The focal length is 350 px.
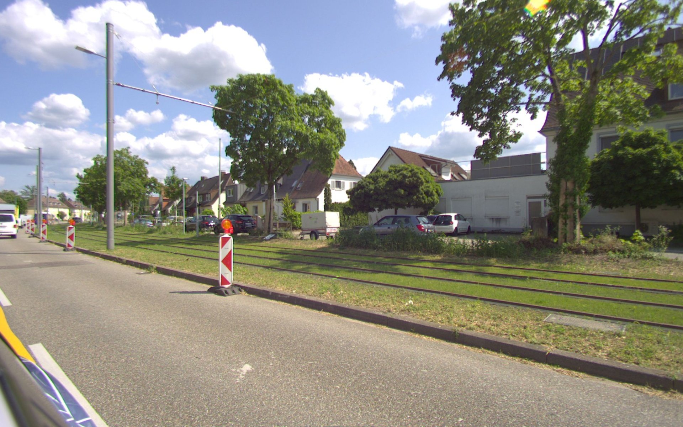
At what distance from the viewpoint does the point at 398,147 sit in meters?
33.2

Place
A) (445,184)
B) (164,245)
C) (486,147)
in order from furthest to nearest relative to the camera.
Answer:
(445,184)
(164,245)
(486,147)

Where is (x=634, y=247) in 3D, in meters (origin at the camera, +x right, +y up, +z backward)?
(8.95, -1.02, -10.65)

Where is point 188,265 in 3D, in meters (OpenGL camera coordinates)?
(-4.15, -1.46, -9.98)

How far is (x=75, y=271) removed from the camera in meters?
9.92

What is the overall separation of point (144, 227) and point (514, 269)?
3795 centimetres

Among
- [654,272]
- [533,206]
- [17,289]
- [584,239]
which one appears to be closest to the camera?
[17,289]

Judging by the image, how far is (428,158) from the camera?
3497 cm

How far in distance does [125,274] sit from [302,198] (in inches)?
1300

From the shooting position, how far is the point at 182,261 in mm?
10717

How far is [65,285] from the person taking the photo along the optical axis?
7789mm

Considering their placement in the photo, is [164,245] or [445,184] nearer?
[164,245]

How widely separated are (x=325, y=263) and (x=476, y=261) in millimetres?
4555

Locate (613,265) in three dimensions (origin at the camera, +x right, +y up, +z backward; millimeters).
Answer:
(7236, -1362, -9267)

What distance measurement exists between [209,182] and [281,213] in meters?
32.8

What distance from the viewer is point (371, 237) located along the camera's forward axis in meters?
16.0

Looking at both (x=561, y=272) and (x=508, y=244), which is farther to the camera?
(x=508, y=244)

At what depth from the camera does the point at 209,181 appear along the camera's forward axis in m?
72.0

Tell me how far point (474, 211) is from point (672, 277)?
20502 mm

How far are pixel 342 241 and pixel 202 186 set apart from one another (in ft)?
212

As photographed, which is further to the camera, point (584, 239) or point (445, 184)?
point (445, 184)

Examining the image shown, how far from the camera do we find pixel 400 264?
10330 millimetres

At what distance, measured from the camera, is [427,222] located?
52.6 feet
